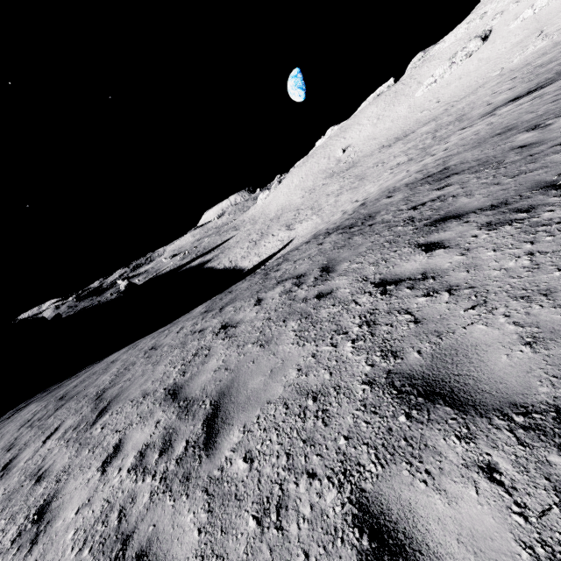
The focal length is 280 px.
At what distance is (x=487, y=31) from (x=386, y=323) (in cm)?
7050

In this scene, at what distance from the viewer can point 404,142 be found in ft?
135

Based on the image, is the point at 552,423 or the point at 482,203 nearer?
the point at 552,423

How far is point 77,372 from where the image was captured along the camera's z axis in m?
20.7

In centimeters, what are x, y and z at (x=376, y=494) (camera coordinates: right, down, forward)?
(62, 139, 182)

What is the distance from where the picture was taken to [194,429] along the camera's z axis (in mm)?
3541

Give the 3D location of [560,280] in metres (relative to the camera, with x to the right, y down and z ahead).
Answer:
(2.55, 0.00, 2.55)

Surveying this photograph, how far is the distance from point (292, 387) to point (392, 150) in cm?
4705

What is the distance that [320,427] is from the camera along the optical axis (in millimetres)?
2525

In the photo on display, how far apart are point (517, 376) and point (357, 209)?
12.8m

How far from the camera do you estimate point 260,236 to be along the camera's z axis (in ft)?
184

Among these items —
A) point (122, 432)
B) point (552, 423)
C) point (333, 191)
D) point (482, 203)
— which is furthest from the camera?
point (333, 191)

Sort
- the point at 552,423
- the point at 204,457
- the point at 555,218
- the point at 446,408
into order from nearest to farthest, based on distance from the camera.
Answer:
1. the point at 552,423
2. the point at 446,408
3. the point at 204,457
4. the point at 555,218

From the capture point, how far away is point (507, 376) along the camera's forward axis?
204 centimetres

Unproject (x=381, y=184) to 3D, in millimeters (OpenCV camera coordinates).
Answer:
(8544, -8100, 23672)

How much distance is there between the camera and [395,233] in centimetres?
618

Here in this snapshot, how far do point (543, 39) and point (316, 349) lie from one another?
53562 millimetres

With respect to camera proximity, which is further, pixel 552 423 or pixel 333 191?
pixel 333 191

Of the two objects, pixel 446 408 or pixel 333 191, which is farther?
pixel 333 191

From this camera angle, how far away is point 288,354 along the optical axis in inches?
156

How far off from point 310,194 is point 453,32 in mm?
47047

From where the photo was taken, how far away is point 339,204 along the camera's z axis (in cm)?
3528

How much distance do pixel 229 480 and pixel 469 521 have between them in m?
1.90
